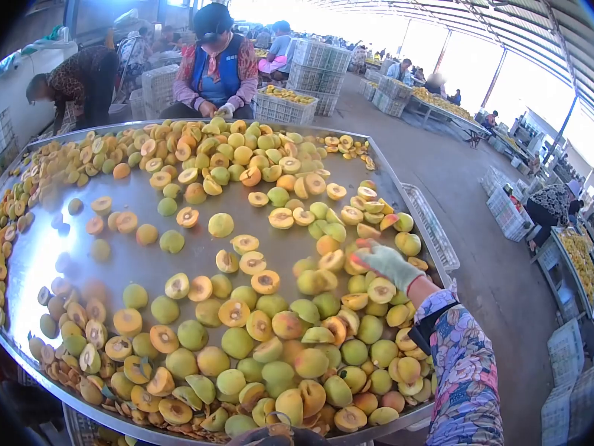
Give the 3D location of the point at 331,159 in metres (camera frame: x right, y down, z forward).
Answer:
(0.135, -0.254, 0.878)

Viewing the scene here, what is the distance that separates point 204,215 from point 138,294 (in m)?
0.291

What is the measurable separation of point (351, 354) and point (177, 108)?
1.195 metres

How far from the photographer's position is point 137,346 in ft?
0.973

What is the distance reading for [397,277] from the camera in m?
0.402

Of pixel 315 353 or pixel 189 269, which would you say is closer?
pixel 315 353

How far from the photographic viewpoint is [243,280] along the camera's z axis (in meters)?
0.484

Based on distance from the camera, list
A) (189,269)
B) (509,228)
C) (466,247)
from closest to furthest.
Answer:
(189,269) → (466,247) → (509,228)

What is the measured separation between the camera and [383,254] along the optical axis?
44.4 centimetres

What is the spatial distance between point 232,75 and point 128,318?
110.4cm

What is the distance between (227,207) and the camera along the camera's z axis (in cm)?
61.9

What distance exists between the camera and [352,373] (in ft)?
1.130

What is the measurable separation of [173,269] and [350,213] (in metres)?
0.481

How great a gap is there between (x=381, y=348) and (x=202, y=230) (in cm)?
50.2

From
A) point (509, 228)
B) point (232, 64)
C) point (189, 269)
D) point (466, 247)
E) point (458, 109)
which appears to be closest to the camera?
point (189, 269)

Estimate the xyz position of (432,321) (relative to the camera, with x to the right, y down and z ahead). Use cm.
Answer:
(22.5, 16.6, 30.6)

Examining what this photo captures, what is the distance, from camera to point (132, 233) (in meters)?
0.467

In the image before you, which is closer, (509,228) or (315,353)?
(315,353)

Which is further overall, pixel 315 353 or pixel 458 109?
pixel 458 109

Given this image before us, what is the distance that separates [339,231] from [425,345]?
32.1 cm

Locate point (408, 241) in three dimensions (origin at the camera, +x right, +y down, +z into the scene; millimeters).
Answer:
(313, 52, 587)

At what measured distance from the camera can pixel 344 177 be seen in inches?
31.26

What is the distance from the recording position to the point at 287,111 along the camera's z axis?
5.732ft
